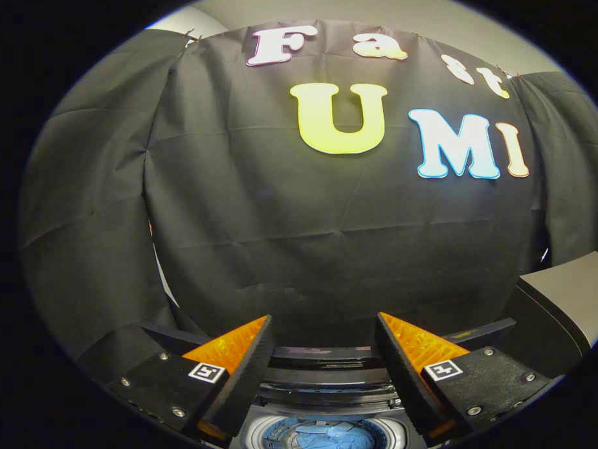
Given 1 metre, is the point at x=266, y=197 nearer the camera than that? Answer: Yes.
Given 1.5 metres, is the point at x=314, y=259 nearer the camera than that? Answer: Yes.
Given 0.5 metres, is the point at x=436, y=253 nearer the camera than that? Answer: No.
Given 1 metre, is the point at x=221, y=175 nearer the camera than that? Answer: Yes.
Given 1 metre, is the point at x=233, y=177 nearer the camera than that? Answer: Yes.
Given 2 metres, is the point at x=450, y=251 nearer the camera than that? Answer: Yes.
